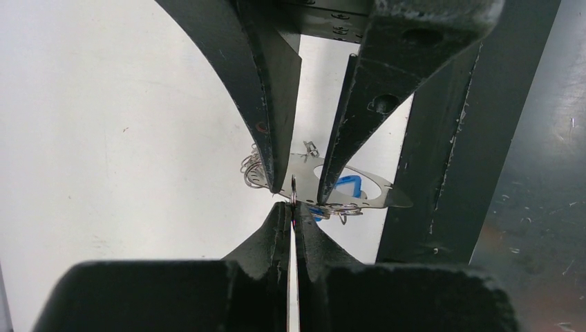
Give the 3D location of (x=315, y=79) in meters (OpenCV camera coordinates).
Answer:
(0.024, -0.113, 0.387)

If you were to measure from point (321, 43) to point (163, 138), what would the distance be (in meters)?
0.266

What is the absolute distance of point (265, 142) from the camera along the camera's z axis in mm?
116

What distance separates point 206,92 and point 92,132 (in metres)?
0.208

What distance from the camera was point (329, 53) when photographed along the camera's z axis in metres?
0.375

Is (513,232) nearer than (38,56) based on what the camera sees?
Yes

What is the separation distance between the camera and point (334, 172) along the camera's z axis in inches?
4.88

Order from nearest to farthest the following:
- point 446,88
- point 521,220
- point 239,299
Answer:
point 239,299
point 446,88
point 521,220

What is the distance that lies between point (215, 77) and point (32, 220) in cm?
45.6

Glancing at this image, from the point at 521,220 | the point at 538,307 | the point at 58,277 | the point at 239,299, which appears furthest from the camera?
the point at 58,277

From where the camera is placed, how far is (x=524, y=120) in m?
0.360

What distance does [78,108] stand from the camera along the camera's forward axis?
0.457 m

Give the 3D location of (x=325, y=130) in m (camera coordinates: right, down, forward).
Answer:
(0.038, -0.050, 0.402)

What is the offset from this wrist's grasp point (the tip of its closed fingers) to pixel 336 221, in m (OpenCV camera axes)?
(0.059, 0.060, 0.288)

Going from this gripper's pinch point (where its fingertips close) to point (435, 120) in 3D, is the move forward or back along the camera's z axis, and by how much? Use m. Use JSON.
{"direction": "forward", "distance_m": 0.228}

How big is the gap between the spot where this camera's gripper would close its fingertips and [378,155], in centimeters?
27.7

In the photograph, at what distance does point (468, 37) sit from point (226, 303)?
0.056 meters

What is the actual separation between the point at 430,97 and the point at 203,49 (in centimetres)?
35.3

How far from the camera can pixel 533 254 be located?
404mm

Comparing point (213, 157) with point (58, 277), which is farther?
point (58, 277)

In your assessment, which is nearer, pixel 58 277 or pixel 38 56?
pixel 38 56

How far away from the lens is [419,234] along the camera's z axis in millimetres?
423

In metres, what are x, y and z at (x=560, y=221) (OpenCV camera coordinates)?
(0.343, 0.070, 0.385)

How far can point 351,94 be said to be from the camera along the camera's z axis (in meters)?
0.081

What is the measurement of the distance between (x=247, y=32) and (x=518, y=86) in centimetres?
39.8

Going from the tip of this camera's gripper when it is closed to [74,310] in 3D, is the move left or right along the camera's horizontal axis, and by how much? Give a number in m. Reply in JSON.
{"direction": "left", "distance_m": 0.021}

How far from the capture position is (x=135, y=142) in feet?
1.501
